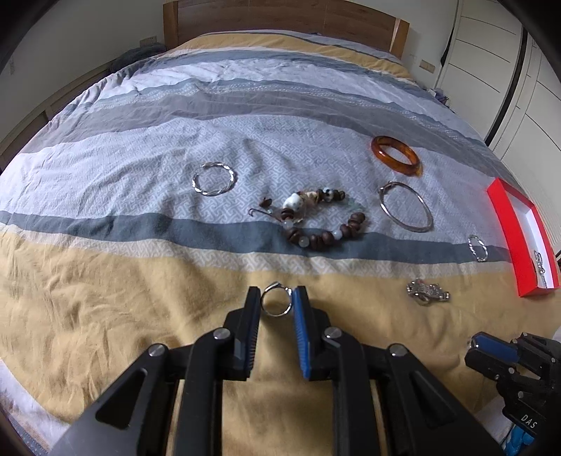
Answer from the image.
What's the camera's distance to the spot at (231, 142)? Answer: I'd say 21.4 cm.
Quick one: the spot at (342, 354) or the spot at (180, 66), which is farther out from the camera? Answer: The spot at (180, 66) is farther.
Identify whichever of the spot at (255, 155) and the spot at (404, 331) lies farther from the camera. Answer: The spot at (255, 155) is farther.
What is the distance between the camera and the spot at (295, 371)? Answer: Roughly 10.4 cm.
